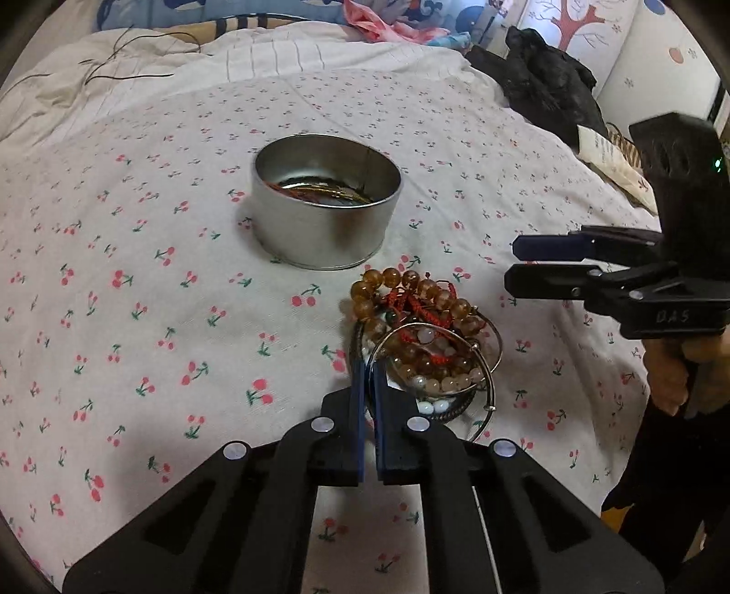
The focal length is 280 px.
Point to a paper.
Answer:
(607,156)

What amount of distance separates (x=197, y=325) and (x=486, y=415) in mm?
171

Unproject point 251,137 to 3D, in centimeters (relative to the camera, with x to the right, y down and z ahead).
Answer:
(-12.2, -17.3, 25.2)

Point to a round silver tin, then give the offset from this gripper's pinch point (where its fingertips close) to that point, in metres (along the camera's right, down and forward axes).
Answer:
(326, 215), offset (-0.019, -0.078, 0.012)

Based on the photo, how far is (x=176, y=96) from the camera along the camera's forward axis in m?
0.298

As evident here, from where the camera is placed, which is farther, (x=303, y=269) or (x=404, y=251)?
(x=404, y=251)

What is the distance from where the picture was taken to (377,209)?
0.154m

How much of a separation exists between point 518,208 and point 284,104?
33.4 cm

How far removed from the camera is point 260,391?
119mm

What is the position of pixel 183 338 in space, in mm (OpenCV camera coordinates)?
(-99, 22, 131)

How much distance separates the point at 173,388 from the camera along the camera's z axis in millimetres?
115

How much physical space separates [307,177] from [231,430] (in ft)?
0.615

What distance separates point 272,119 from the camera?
0.282 meters

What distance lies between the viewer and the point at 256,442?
0.104 m

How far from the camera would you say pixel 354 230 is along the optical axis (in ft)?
0.518

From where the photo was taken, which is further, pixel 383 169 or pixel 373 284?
pixel 383 169

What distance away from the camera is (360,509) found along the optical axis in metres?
0.097

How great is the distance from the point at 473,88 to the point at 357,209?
2.634ft

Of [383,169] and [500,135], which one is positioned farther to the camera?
[500,135]
